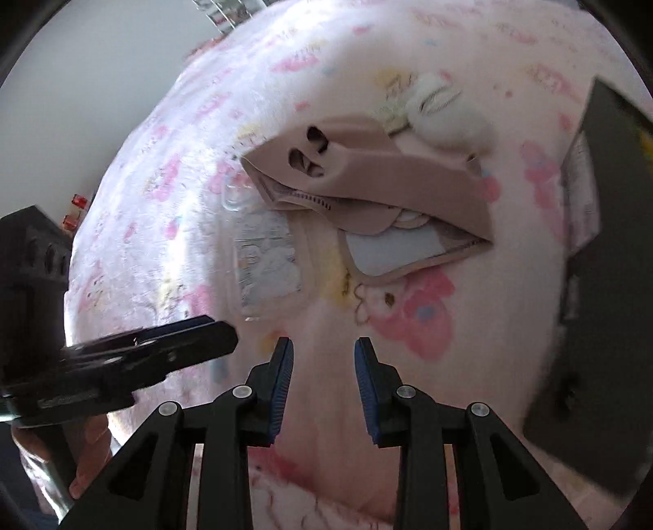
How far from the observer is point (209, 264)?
20.1 centimetres

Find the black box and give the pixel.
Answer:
[604, 244]

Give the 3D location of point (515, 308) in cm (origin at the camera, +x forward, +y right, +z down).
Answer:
(11.2, 10.9, 1.6)

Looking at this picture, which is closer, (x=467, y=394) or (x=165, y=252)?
(x=467, y=394)

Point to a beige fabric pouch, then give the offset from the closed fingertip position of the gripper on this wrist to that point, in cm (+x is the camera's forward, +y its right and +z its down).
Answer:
[367,171], offset (2.2, 2.8, -10.6)

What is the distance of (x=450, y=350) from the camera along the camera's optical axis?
0.12 metres

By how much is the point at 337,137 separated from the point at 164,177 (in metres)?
0.27

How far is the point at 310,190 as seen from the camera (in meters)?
0.17

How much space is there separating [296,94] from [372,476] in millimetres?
357

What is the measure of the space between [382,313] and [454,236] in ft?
0.21

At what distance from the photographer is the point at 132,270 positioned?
25.0 centimetres

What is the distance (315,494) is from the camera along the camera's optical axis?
12.3 cm

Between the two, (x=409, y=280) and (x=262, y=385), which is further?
(x=409, y=280)

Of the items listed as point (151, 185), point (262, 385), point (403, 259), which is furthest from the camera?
point (151, 185)

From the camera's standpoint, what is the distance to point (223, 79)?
351 mm

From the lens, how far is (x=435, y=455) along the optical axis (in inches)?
1.88

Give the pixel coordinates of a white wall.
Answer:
(81,81)

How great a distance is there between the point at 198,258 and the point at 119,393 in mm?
143

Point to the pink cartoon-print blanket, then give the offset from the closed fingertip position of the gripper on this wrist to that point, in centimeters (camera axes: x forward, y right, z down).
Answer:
[407,325], offset (0.6, 4.6, -1.0)

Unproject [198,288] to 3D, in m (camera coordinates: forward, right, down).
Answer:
(0.199, -0.106, 0.008)

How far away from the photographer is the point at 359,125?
6.95 inches

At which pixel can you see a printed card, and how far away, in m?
[267, 257], 0.181 m
